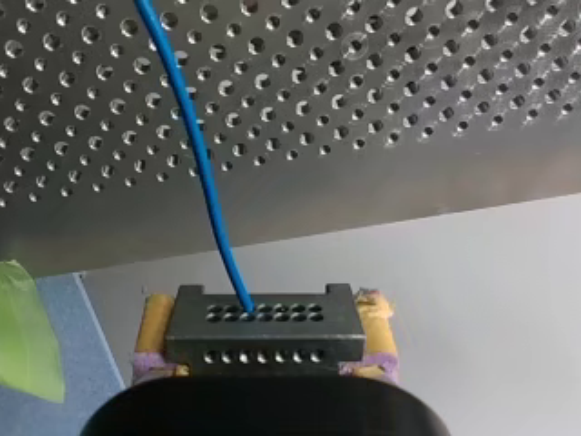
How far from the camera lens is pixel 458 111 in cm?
31.7

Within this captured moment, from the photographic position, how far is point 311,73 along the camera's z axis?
0.29 metres

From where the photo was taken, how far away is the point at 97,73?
283mm

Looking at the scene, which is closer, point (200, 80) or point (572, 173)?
point (200, 80)

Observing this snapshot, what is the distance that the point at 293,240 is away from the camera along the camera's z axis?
0.38 metres

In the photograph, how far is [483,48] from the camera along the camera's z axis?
0.963 feet

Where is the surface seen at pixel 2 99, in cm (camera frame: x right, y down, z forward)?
(-15.3, -6.3, 28.5)

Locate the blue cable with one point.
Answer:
[196, 155]

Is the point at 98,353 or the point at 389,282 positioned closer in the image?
the point at 389,282

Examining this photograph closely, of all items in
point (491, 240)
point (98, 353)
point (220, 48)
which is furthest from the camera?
point (98, 353)

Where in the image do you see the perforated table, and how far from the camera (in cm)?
[434, 100], 31.2 cm

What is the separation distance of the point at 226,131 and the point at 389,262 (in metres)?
0.17

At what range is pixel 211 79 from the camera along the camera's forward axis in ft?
0.96

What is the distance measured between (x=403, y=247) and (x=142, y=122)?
8.00 inches

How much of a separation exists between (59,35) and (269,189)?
145 millimetres

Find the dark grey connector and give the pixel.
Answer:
(264, 331)

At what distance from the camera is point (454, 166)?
34.2cm

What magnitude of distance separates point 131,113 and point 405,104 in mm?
152

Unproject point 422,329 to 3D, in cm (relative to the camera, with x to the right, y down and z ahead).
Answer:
(11.0, 9.4, 46.4)

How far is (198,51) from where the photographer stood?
282 mm
